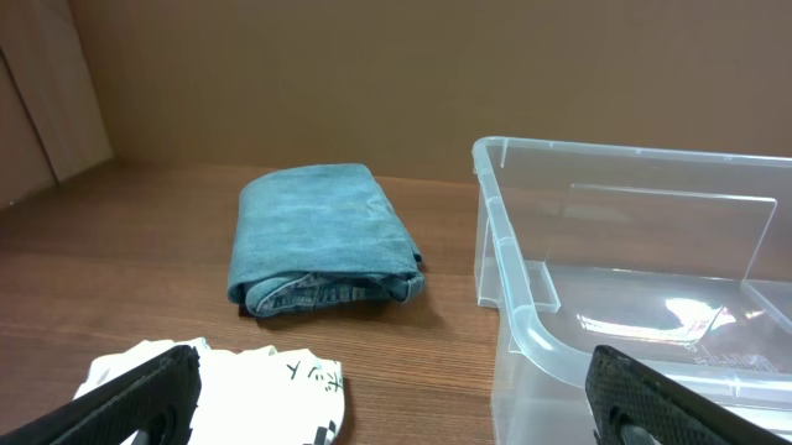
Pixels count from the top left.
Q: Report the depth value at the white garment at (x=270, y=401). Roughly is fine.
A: 24 centimeters
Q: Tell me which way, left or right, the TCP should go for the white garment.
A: Left
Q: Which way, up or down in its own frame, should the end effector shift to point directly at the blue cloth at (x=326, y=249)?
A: Down
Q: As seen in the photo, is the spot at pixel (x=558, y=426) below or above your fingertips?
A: Below
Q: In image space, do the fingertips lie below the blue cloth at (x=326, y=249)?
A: Yes
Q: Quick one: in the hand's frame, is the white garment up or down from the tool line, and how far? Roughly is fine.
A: Down 13 centimeters
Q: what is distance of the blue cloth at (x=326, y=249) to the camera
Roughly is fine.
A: 36 centimeters
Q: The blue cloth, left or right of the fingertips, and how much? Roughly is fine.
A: Left 6 centimeters
